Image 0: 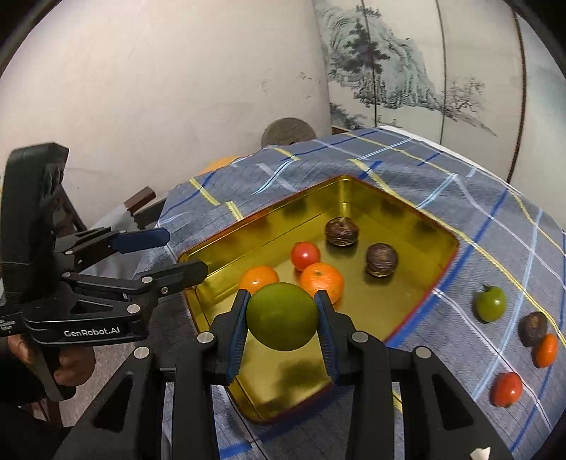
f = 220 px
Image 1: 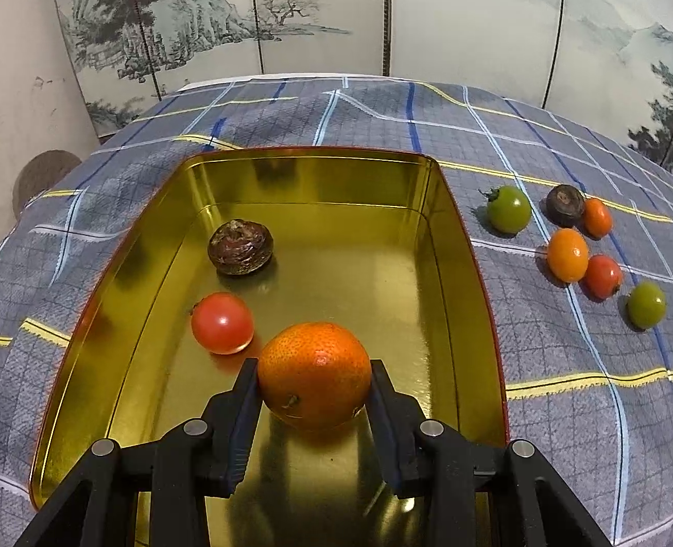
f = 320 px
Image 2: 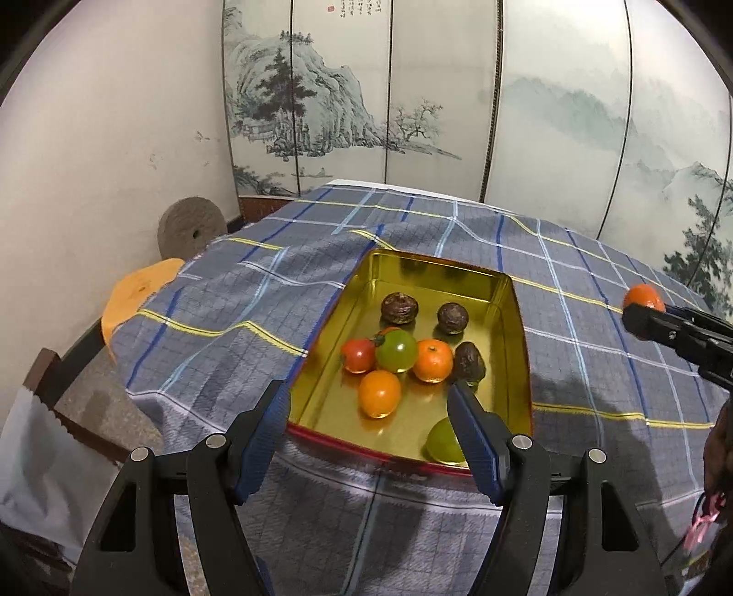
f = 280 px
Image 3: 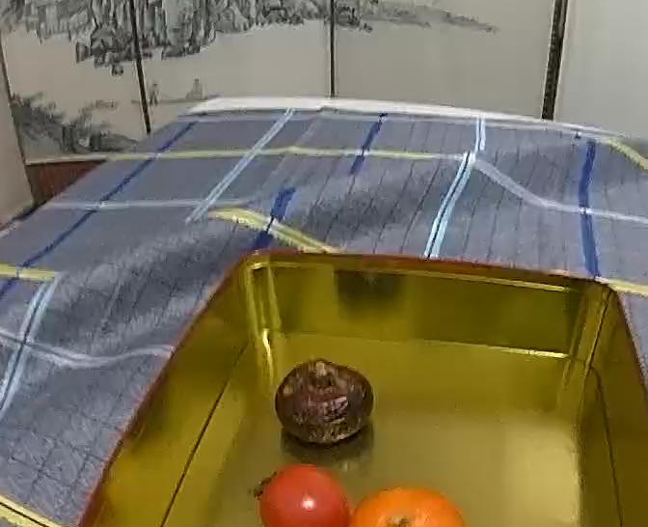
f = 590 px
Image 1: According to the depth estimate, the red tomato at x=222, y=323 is 14.0 centimeters from the camera.
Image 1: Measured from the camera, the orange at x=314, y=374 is 9.5 centimeters away.
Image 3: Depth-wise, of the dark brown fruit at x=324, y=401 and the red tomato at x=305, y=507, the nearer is the red tomato.
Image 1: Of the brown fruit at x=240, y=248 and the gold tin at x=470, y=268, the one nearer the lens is the gold tin.
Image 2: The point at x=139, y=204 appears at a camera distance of 103.0 centimeters.
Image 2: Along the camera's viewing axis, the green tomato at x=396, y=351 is 22.1 centimeters out.
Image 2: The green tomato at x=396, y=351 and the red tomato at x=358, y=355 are 3.7 centimeters apart.
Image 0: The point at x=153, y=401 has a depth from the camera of 4.6 centimeters.
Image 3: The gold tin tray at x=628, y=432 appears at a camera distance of 19.7 centimeters.
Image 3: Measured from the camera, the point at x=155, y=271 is 32.6 centimeters away.
